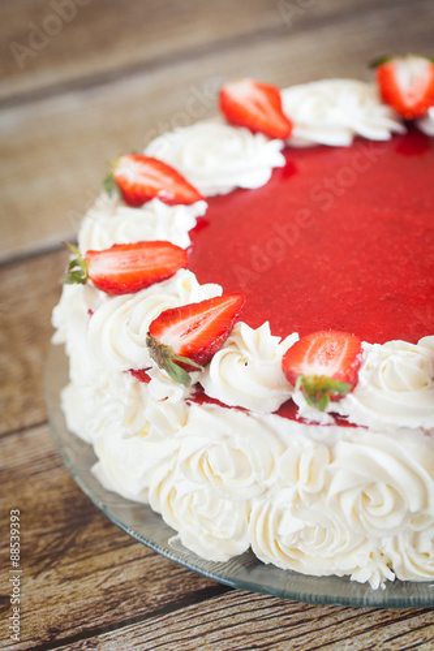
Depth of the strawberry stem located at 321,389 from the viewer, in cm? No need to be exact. 37 cm
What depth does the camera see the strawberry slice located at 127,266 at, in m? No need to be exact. 0.43 m
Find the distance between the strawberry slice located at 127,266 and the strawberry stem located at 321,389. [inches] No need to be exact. 4 in
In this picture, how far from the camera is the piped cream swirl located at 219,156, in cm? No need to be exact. 49 cm
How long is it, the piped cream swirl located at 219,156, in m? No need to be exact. 0.06 m
